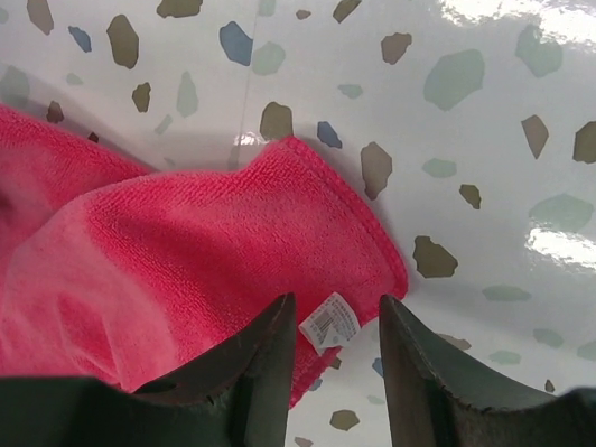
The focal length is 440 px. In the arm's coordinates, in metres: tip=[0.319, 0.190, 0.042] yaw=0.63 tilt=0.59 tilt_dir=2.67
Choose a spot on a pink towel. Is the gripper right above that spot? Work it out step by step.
Pink towel: pixel (115, 270)
Where the gripper would land: (355, 277)
Error right in the image ~ -0.085 m
Error up in the image ~ 0.006 m
Image right, in the arm's axes = (cos(yaw), sin(yaw)) = (cos(0.63), sin(0.63)) = (0.808, 0.589)
Image up, in the arm's axes = (-sin(yaw), cos(yaw)) = (-0.589, 0.808)
Move = error right * image right + error up * image up = -0.085 * (0.808, 0.589) + 0.006 * (-0.589, 0.808) = (-0.072, -0.045) m
Target = tip + move = (0.319, 0.190) + (-0.072, -0.045) = (0.247, 0.145) m
Distance to move = sqrt((-0.072)**2 + (-0.045)**2) = 0.085 m
Lined up (within 0.02 m)? 0.085 >= 0.02, so no
